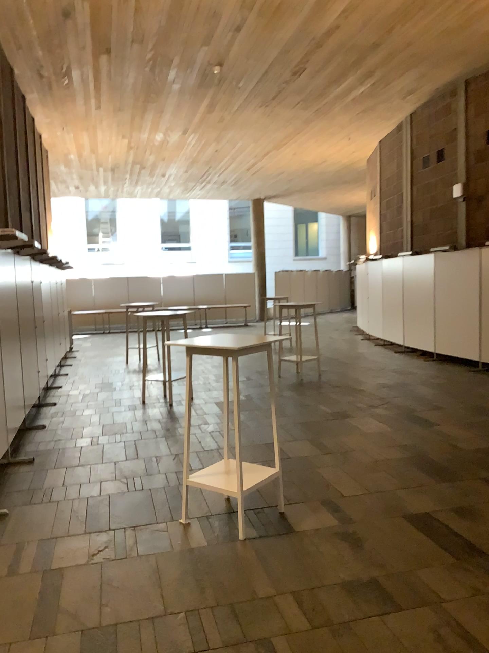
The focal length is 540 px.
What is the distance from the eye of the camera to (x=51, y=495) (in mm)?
4004

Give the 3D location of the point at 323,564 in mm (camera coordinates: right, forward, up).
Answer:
(433, 2936, -1321)

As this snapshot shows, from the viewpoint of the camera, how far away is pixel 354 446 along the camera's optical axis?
15.8 feet

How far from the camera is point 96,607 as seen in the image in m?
2.62

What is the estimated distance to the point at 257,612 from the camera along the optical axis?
8.34ft

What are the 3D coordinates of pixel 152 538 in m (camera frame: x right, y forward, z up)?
(-0.55, 3.29, -1.32)

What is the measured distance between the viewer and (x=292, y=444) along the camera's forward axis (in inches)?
196

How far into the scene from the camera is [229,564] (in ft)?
9.71

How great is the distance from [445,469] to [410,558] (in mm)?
1435

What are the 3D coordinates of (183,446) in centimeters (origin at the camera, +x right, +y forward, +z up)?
(-39, 348, -81)

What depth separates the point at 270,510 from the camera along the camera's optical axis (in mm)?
3609

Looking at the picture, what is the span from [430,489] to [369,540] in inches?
36.3

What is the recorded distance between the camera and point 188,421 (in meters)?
3.56

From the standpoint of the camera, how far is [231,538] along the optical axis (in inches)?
128
